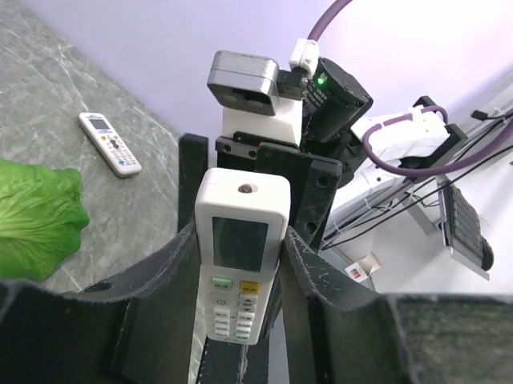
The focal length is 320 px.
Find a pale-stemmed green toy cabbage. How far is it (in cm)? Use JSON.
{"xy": [43, 215], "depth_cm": 30.3}
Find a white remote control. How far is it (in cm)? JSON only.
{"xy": [122, 160], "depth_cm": 51.6}
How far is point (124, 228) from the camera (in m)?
0.460
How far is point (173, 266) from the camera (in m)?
0.093
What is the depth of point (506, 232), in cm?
91.5
